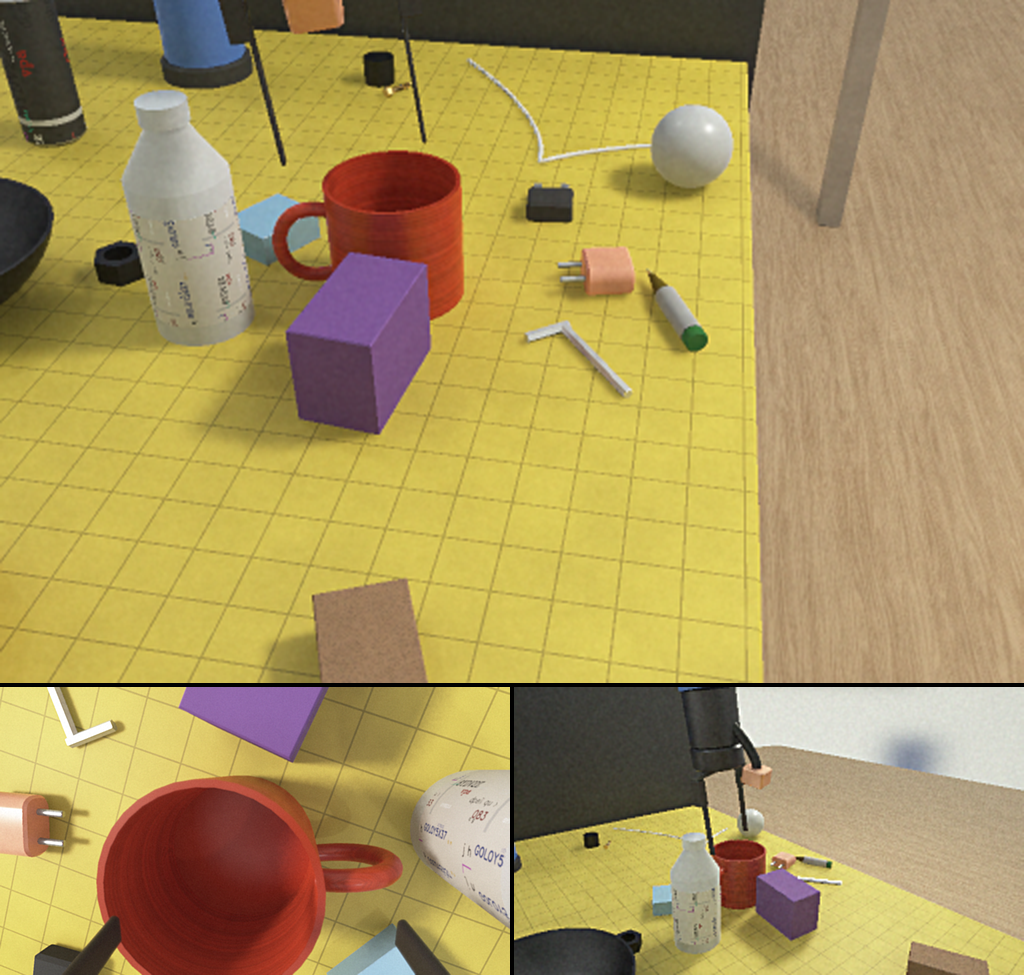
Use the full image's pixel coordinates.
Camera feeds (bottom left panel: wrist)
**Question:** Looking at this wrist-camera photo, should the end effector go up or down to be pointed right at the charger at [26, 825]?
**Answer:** up

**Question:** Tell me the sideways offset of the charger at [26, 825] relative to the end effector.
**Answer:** 14.2 centimeters left

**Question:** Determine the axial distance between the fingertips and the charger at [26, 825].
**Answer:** 10.3 centimeters

